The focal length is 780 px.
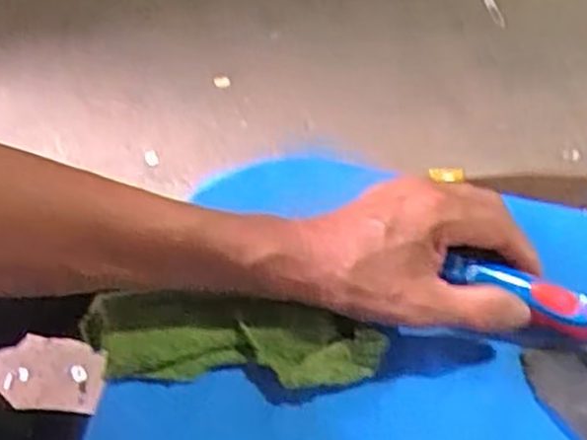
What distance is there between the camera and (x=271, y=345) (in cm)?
44.4

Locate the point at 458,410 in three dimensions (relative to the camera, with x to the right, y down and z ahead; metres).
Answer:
(0.094, 0.109, 0.448)

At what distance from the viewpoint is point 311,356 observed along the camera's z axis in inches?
17.32

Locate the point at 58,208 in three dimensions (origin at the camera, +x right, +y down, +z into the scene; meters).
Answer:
(-0.119, -0.006, 0.397)

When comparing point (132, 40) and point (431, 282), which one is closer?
point (431, 282)

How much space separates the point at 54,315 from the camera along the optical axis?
0.864m

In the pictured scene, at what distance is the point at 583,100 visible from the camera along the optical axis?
1.488 meters

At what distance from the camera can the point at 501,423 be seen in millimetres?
446

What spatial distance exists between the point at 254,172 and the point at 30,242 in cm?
17.8

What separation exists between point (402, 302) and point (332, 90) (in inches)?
46.87

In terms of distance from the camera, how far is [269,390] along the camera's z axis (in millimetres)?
445

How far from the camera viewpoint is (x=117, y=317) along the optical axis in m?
0.455

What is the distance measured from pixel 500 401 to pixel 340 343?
0.099 m

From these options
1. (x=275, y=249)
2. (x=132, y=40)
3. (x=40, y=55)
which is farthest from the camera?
(x=132, y=40)

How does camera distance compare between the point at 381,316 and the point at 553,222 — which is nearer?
the point at 381,316

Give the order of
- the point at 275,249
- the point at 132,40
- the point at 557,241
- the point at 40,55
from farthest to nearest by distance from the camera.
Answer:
the point at 132,40 → the point at 40,55 → the point at 557,241 → the point at 275,249

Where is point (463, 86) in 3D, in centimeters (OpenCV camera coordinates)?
(33.6, -26.5, 155.8)

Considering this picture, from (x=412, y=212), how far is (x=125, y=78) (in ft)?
3.542

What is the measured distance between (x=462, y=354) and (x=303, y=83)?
3.872 feet

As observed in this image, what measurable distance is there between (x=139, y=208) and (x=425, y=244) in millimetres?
156

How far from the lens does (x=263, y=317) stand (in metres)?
0.453

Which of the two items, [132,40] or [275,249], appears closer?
[275,249]

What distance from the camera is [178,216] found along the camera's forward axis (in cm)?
41.7
